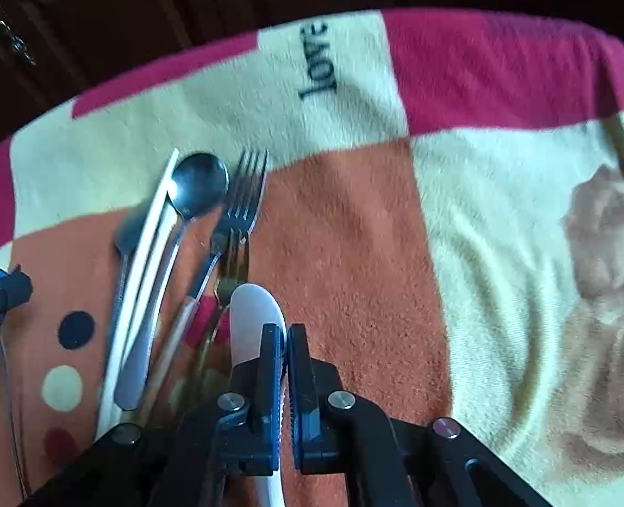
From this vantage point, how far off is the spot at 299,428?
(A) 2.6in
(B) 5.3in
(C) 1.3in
A
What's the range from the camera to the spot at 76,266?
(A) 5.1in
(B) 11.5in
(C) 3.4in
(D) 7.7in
D
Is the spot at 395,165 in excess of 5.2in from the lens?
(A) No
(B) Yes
B
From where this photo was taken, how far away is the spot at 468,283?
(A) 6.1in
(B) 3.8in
A
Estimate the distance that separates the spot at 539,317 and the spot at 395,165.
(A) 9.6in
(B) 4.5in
B
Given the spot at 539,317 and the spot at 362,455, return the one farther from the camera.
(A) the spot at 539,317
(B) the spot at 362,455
A
